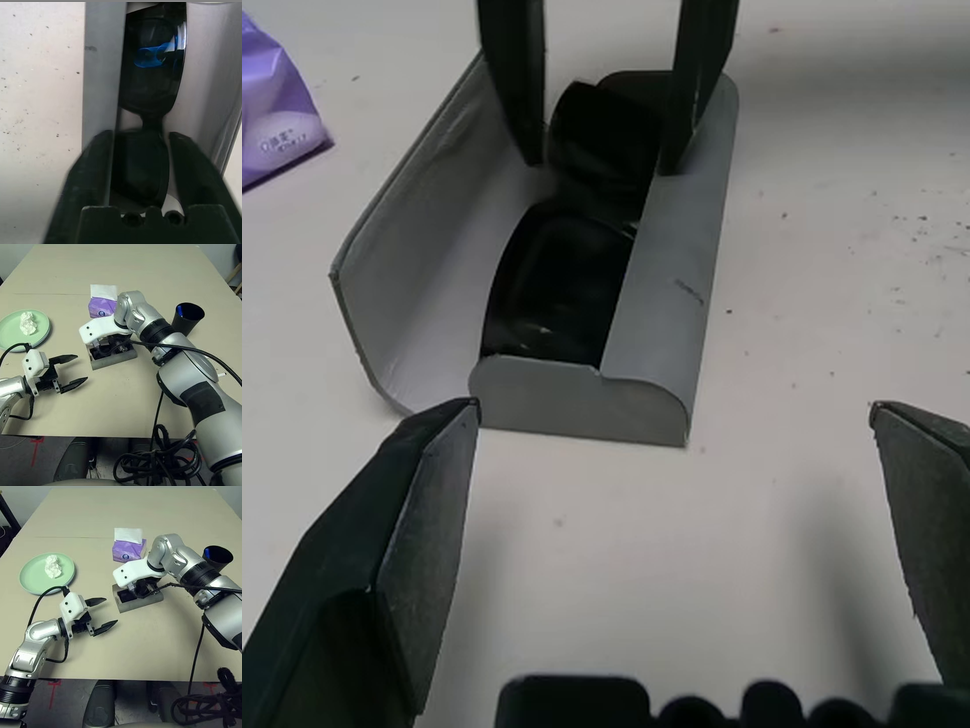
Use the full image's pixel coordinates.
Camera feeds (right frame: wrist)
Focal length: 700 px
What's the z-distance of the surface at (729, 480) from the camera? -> 16.5 cm
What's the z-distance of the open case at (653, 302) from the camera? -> 17.3 cm
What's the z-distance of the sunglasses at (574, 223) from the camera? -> 20.0 cm
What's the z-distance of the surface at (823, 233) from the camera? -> 22.0 cm
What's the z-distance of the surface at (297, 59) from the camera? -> 37.8 cm
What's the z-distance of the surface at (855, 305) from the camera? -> 19.7 cm
